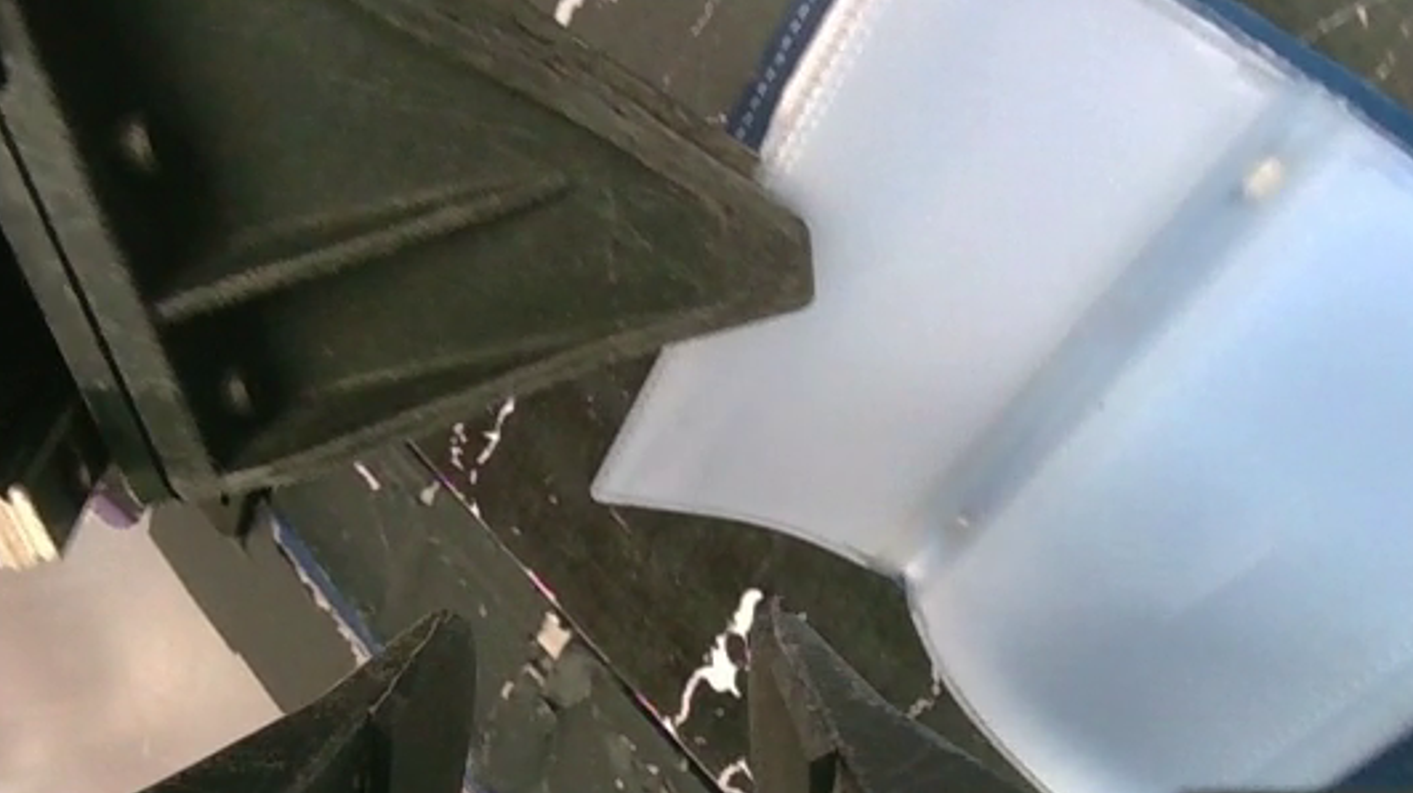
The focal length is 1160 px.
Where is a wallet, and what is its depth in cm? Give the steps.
Position in the image: (1299, 461)
Edges: (1002, 749), (1412, 117)
Span in the image = √((1412 - 1002)² + (749 - 117)²) = 753 px
Physical span ≈ 10.4 cm
Depth = focal length · physical span / span in the image = 1160 · 10.4 / 753 = 16.0 cm
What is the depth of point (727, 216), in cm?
14.0
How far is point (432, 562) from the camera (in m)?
0.308
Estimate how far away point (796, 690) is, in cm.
11.0
